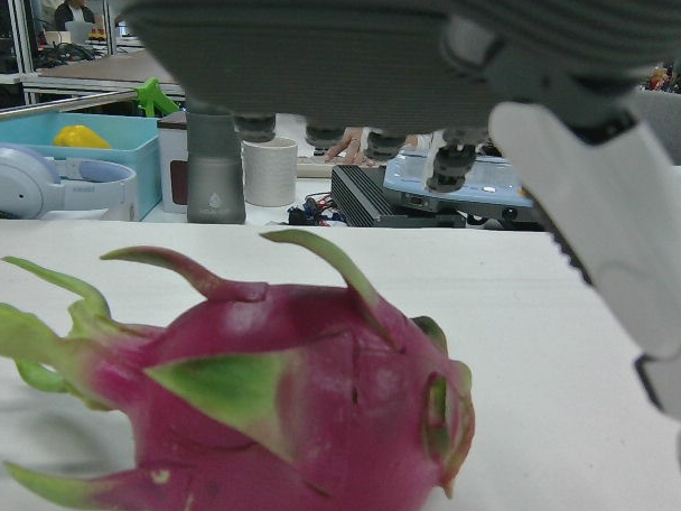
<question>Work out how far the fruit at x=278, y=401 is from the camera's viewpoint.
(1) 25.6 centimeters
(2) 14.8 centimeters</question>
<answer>(2)</answer>
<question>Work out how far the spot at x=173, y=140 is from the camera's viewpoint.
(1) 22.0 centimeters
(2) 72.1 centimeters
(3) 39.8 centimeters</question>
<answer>(2)</answer>
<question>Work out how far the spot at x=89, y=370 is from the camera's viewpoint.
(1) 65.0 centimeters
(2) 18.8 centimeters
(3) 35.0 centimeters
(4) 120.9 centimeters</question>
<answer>(2)</answer>
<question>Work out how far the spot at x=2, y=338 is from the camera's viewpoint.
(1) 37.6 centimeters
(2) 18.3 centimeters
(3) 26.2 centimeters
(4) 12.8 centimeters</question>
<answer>(2)</answer>
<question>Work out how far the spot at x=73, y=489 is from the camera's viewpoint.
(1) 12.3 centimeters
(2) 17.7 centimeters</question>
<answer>(2)</answer>
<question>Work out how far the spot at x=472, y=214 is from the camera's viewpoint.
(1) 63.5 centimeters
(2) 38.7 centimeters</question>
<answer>(1)</answer>
